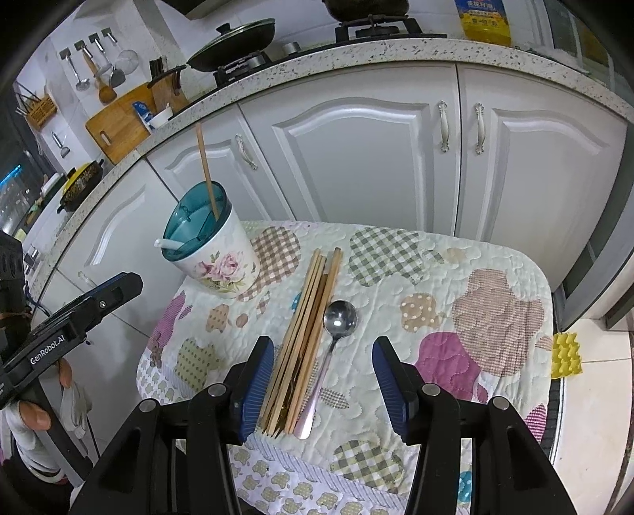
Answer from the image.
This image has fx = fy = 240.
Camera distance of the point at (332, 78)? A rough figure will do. 32cm.
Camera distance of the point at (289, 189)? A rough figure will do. 61cm.
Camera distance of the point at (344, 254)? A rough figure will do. 34cm.
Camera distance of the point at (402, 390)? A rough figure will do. 8cm.
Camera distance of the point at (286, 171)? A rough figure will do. 55cm.
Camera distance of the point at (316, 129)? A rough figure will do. 44cm.
